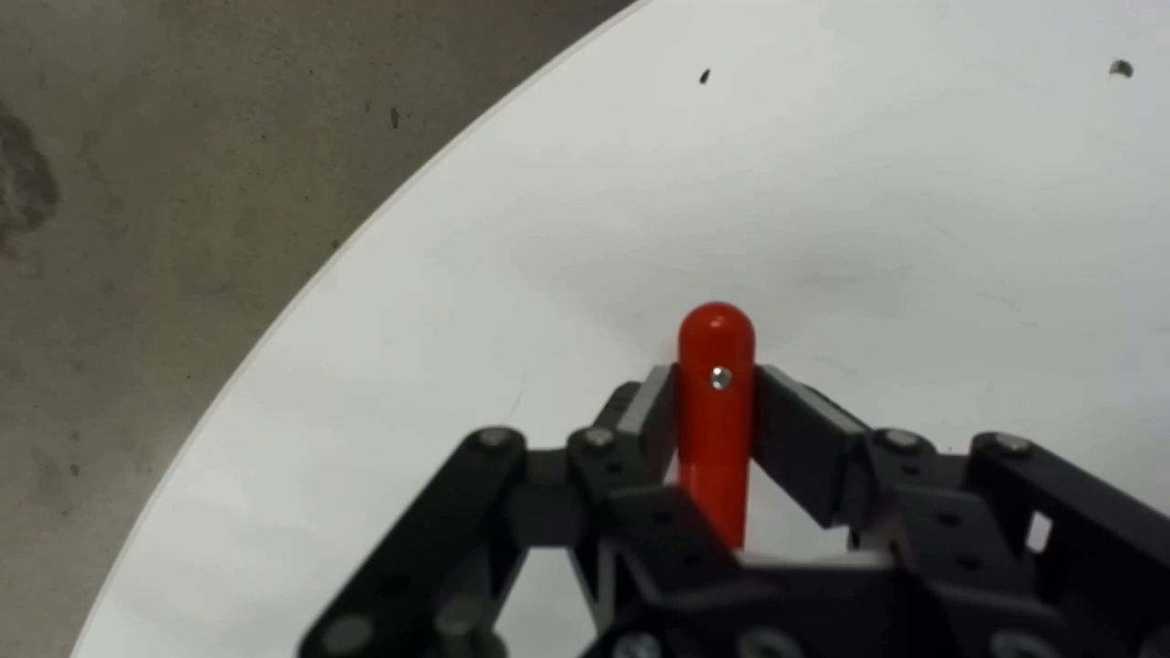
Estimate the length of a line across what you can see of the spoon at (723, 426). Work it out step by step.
Real size ≈ 1.8 cm
Endpoints: (679, 426), (753, 426)
Size in the image = 753 - 679 = 74 px
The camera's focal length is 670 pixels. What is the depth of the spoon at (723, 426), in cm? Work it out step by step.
Depth = focal length · real size / size in the image = 670 · 1.8 / 74 = 16.3 cm
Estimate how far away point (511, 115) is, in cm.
18.8
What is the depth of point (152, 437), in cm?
101.7
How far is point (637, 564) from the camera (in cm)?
8.5
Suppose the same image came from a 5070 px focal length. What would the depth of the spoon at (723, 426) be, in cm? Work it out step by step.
Depth = focal length · real size / size in the image = 5070 · 1.8 / 74 = 123.3 cm
